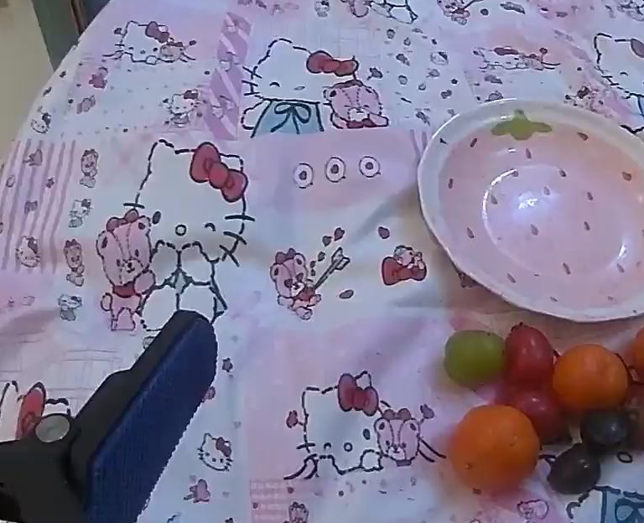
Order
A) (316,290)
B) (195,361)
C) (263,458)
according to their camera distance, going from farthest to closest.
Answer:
1. (316,290)
2. (263,458)
3. (195,361)

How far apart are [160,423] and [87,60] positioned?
0.37 m

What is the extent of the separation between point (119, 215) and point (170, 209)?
0.117ft

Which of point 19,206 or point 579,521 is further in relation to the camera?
point 19,206

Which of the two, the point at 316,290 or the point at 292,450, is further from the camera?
the point at 316,290

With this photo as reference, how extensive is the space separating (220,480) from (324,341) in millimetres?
93

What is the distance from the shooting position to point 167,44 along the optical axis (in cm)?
39.9

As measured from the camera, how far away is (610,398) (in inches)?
9.05

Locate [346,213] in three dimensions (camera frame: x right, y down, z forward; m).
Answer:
(0.016, -0.031, 0.330)

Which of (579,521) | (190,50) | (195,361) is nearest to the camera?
(195,361)

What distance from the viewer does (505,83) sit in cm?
38.8

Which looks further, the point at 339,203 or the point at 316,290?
the point at 339,203

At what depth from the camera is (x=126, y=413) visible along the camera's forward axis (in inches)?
3.12

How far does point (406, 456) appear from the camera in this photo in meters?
0.24

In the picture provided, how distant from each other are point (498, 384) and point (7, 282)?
0.992 feet

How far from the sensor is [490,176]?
35.5cm

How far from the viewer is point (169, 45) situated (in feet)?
1.31

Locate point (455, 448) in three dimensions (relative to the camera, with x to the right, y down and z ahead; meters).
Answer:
(0.057, 0.089, 0.223)

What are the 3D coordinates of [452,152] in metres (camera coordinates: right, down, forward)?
(0.092, -0.077, 0.351)

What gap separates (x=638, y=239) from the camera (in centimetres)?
31.4

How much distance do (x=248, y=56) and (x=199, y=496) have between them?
1.111 ft

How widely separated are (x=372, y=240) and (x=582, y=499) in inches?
7.65

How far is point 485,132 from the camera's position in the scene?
1.194 ft
